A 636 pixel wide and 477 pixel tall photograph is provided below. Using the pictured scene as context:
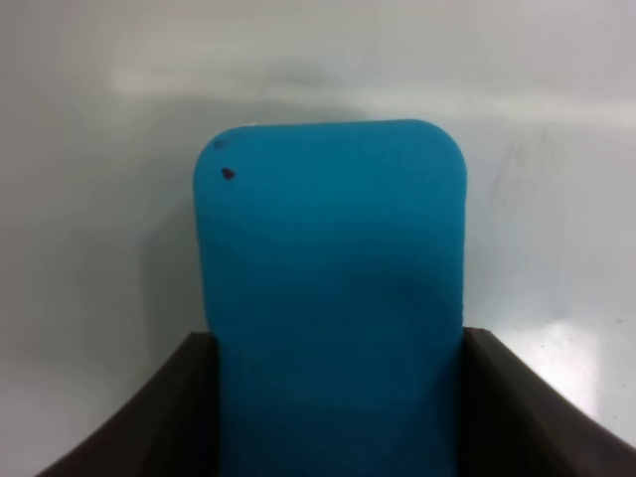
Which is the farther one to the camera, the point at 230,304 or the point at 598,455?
the point at 230,304

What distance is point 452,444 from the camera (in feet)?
0.418

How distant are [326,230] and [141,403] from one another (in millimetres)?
49

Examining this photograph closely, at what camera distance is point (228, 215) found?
0.399 feet

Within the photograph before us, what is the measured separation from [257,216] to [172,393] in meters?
0.041

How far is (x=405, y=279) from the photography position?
0.122m

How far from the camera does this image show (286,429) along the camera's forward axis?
0.127 m

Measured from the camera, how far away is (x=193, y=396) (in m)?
0.097

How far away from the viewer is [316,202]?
0.121 meters

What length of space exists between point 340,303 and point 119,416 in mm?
50

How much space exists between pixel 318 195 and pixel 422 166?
21mm

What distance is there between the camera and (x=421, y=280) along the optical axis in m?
0.122

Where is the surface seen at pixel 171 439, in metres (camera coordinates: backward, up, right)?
(-0.086, -0.028, -0.021)

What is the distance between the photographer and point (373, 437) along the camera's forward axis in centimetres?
12.7

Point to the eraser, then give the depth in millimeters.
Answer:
(333, 269), 123 millimeters

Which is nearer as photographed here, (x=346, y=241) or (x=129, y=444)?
(x=129, y=444)

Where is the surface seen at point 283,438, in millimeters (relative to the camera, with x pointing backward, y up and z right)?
(-127, -42, -8)
